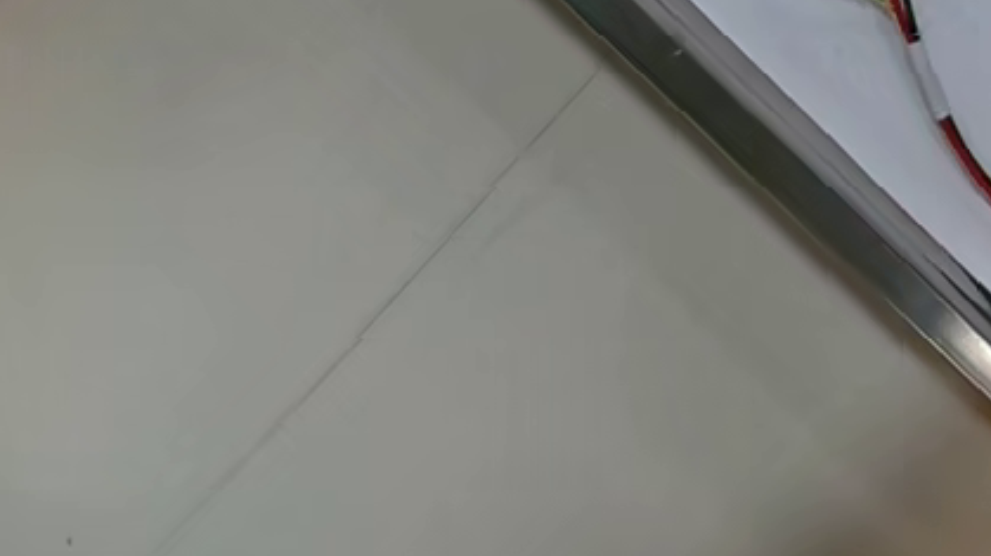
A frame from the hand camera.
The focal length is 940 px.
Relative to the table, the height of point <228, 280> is 0 millimeters.
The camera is 263 millimeters above the table.
